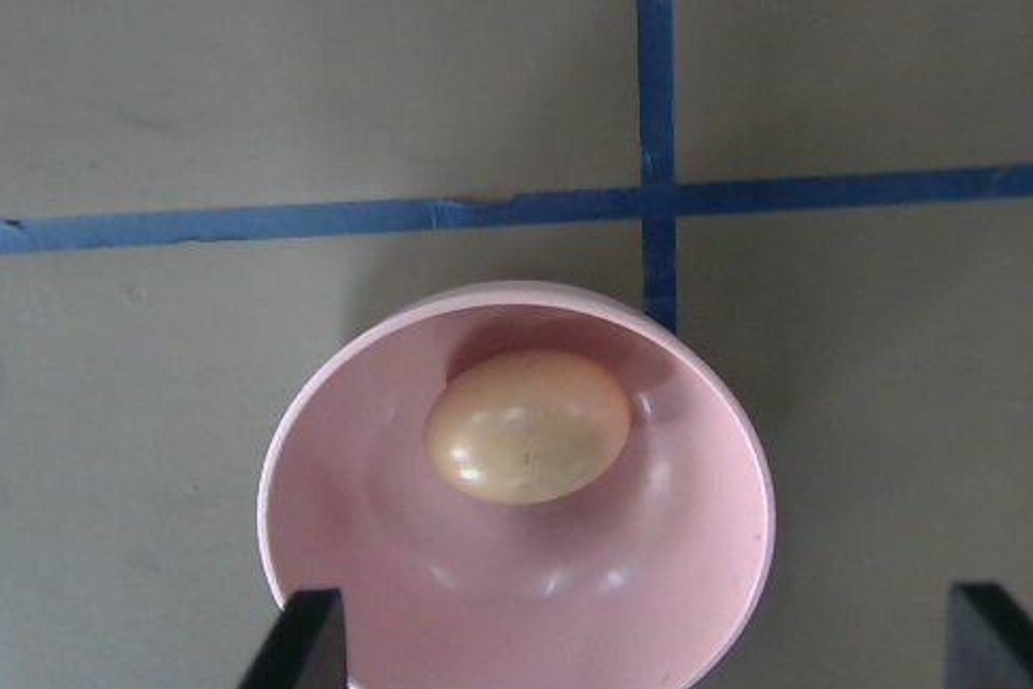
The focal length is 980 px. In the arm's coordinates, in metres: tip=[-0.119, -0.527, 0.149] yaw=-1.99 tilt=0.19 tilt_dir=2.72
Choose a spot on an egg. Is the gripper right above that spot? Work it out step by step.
Egg: pixel (526, 428)
Spot straight below the gripper: (607, 342)
Gap right in the picture ≈ -0.023 m
Gap up in the picture ≈ -0.021 m
Picture right, in the arm's axes = (cos(yaw), sin(yaw)) = (cos(-1.99), sin(-1.99)) = (-0.407, -0.913)
Picture up, in the arm's axes = (-sin(yaw), cos(yaw)) = (0.913, -0.407)
Move = gap right · picture right + gap up · picture up = -0.023 · (-0.407, -0.913) + (-0.021) · (0.913, -0.407) = (-0.010, 0.030) m
Target = tip + move = (-0.119, -0.527) + (-0.010, 0.030) = (-0.129, -0.497) m
Distance to move = √((-0.010)² + 0.030²) = 0.032 m
Lined up (within 0.02 m)? 0.032 ≥ 0.02, so no
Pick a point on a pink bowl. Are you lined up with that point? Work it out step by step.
Pink bowl: pixel (506, 624)
Spot straight below the gripper: (607, 342)
Gap right in the picture ≈ -0.031 m
Gap up in the picture ≈ -0.090 m
Picture right, in the arm's axes = (cos(yaw), sin(yaw)) = (cos(-1.99), sin(-1.99)) = (-0.407, -0.913)
Picture up, in the arm's axes = (-sin(yaw), cos(yaw)) = (0.913, -0.407)
Move = gap right · picture right + gap up · picture up = -0.031 · (-0.407, -0.913) + (-0.090) · (0.913, -0.407) = (-0.070, 0.065) m
Target = tip + move = (-0.119, -0.527) + (-0.070, 0.065) = (-0.189, -0.462) m
Distance to move = √((-0.070)² + 0.065²) = 0.096 m
Lined up (within 0.02 m)? 0.096 ≥ 0.02, so no
